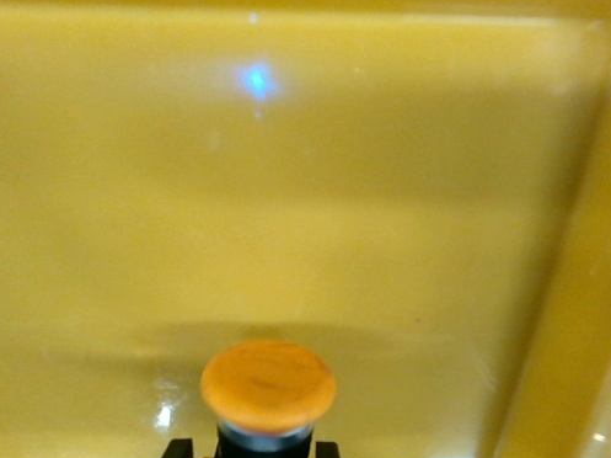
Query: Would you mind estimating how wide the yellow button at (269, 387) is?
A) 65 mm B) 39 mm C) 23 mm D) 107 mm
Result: B) 39 mm
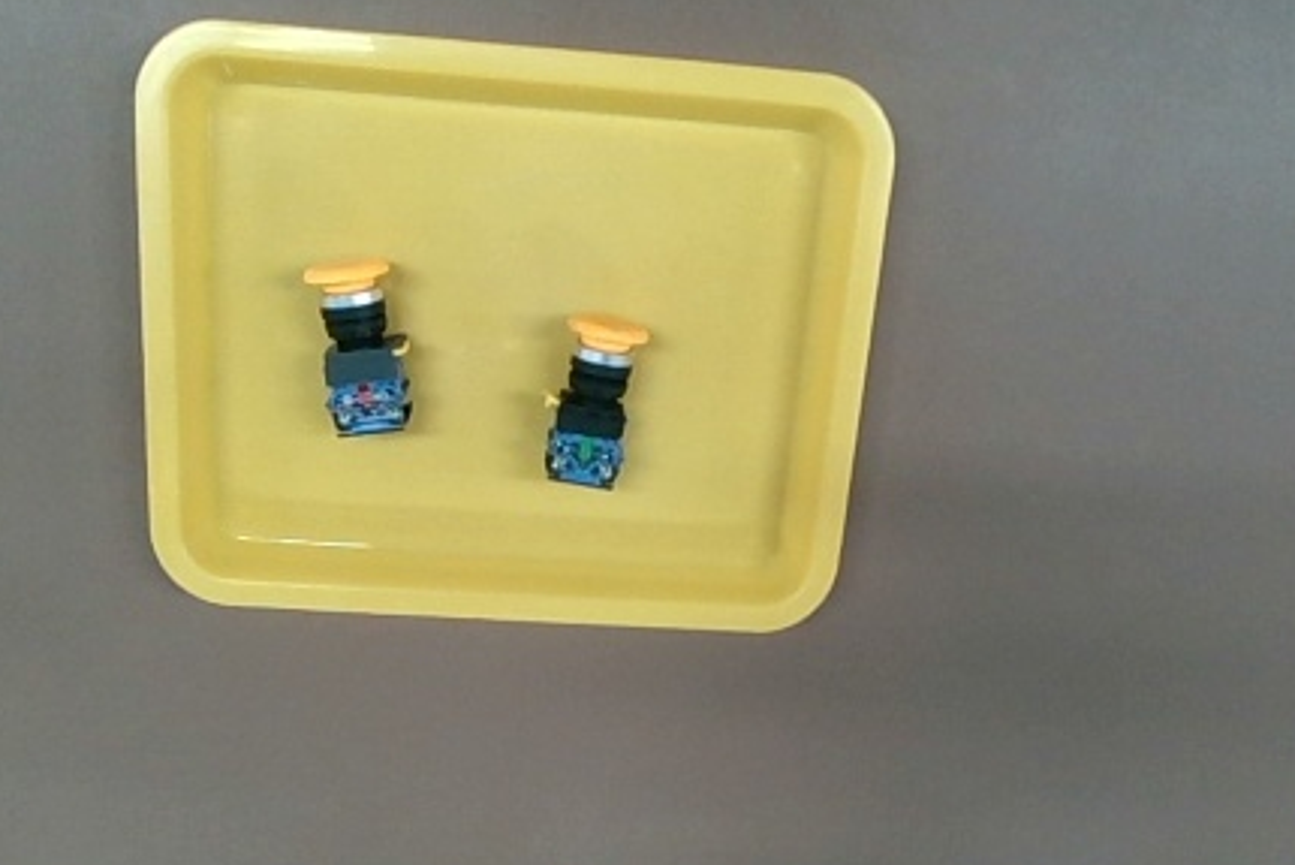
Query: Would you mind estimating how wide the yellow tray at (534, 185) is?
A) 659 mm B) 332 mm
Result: B) 332 mm
